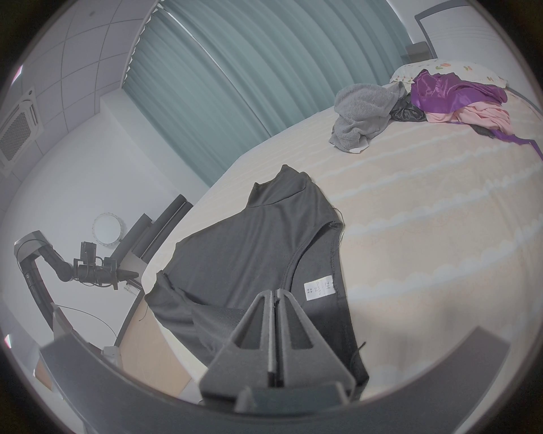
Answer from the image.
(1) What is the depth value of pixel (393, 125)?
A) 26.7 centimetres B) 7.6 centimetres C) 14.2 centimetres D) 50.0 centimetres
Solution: A) 26.7 centimetres
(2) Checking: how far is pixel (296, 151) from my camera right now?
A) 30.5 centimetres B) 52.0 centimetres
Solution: B) 52.0 centimetres
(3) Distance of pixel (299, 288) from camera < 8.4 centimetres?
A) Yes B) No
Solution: B) No
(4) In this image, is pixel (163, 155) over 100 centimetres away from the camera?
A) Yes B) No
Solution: A) Yes
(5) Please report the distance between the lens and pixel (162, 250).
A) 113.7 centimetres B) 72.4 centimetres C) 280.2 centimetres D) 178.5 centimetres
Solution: B) 72.4 centimetres
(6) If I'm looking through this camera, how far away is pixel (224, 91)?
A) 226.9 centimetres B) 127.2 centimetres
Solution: B) 127.2 centimetres
